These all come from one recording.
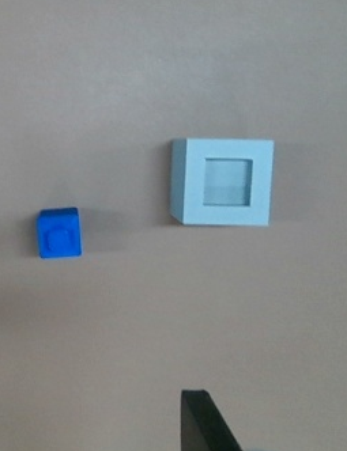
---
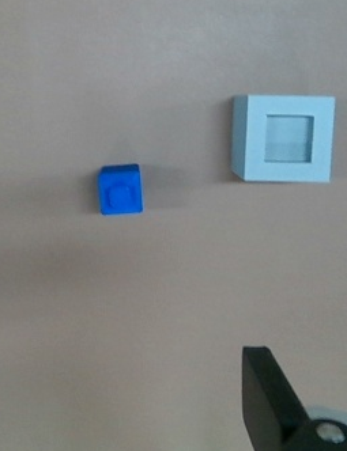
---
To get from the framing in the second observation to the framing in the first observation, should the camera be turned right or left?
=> right
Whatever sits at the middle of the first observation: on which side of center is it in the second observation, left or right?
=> right
